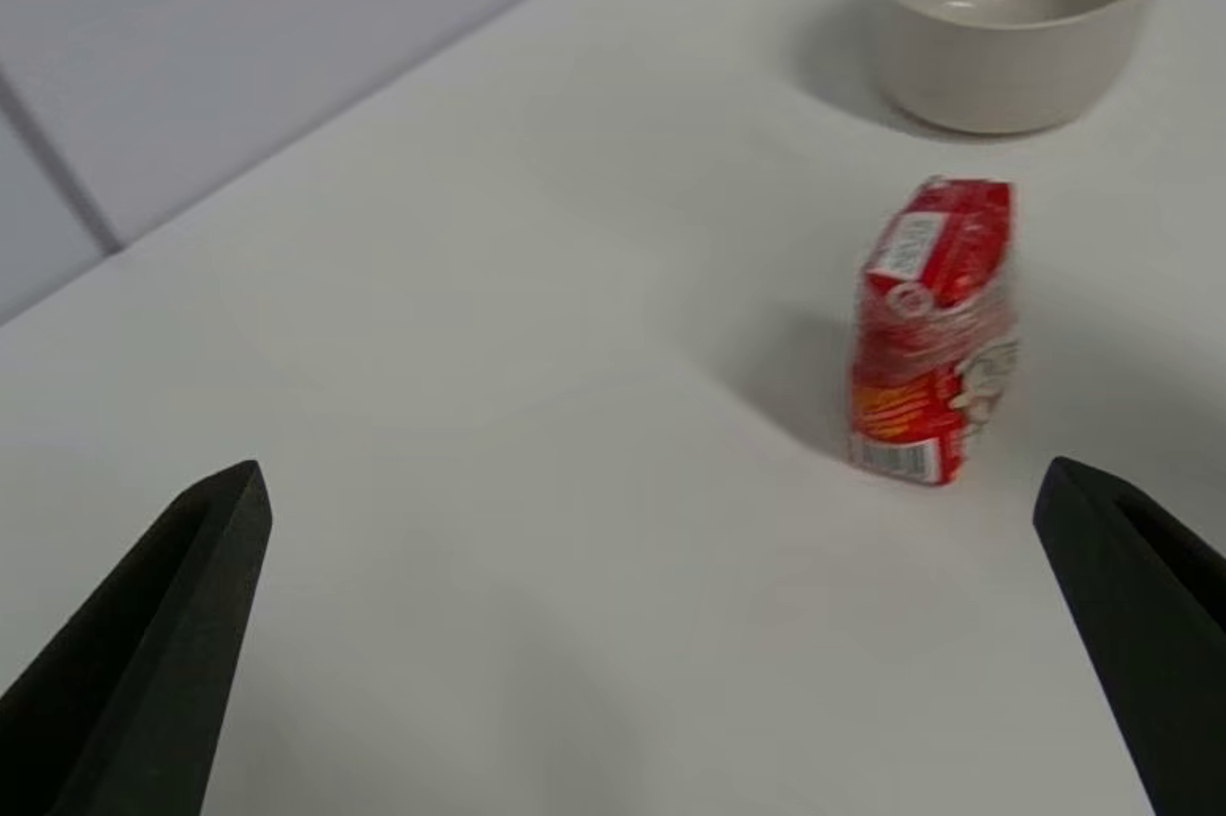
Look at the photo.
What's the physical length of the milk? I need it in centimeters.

9.2 cm

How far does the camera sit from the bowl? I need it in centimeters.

37.8 cm

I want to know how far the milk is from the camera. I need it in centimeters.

28.5 cm

